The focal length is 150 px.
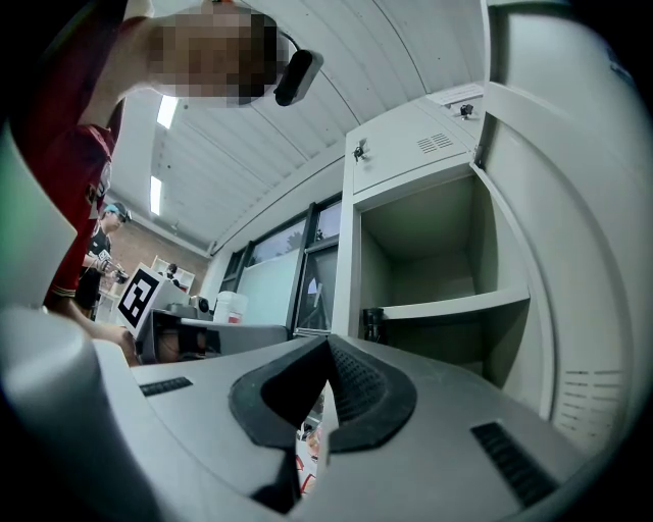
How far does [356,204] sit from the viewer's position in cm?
32.3

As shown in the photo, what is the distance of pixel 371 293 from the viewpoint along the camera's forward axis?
0.366m

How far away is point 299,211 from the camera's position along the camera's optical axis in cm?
216.3

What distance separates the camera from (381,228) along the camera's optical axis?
0.414 m

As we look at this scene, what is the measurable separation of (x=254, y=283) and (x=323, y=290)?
4.407 ft

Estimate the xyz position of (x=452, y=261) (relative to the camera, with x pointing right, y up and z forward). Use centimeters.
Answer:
(45.5, -1.0, 47.2)

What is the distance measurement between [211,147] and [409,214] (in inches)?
98.08

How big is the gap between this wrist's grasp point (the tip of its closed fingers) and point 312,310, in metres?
1.411

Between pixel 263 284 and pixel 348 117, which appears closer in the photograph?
pixel 348 117

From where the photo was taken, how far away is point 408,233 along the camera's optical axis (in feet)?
1.365

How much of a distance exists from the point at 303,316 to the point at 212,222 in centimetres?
318.4

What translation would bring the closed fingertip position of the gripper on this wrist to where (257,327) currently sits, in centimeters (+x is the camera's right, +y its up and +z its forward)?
(-5.6, -0.9, 1.9)

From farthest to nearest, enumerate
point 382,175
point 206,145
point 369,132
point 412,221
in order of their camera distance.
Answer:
point 206,145 > point 369,132 > point 412,221 > point 382,175

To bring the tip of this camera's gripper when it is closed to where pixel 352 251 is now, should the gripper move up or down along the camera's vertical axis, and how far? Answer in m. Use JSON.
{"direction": "up", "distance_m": 0.067}

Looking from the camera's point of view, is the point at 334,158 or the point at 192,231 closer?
the point at 334,158

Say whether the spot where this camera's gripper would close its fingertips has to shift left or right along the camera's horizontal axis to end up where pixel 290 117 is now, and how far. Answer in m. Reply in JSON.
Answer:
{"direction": "left", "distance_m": 0.389}

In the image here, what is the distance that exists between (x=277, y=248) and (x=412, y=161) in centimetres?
227.7

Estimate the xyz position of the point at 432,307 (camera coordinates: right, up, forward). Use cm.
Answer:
(15.7, -7.3, 20.0)

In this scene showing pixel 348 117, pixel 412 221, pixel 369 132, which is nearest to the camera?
pixel 412 221

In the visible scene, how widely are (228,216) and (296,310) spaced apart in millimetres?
2668

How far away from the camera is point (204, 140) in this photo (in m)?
1.367

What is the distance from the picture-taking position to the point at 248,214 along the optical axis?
257.9 cm

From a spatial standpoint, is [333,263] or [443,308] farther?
[333,263]

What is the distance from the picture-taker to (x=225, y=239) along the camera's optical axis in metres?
3.260

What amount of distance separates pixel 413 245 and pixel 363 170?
0.286m

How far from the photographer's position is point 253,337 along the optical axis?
121mm

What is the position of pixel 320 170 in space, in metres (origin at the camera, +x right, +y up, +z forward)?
(-0.080, 1.012, 1.620)
